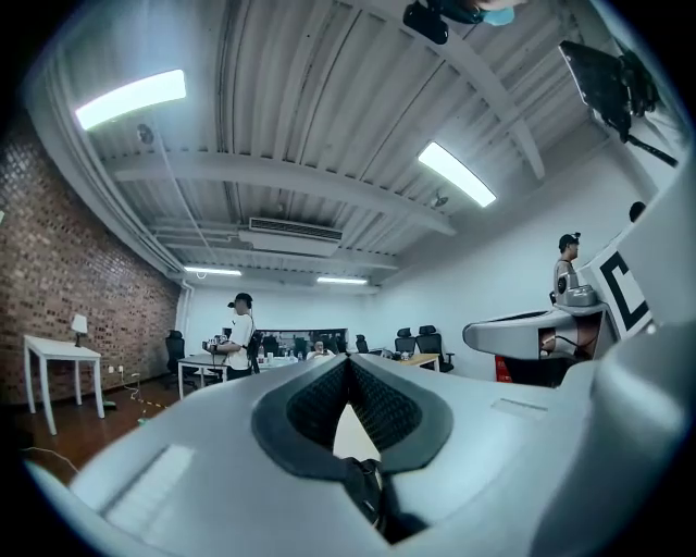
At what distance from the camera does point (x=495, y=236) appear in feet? around 6.9 feet
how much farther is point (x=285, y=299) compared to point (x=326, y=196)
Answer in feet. around 8.8 feet
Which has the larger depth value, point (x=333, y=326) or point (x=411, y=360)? point (x=333, y=326)
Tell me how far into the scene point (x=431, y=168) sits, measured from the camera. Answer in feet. around 3.8 feet
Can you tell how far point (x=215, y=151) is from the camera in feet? around 4.0 feet
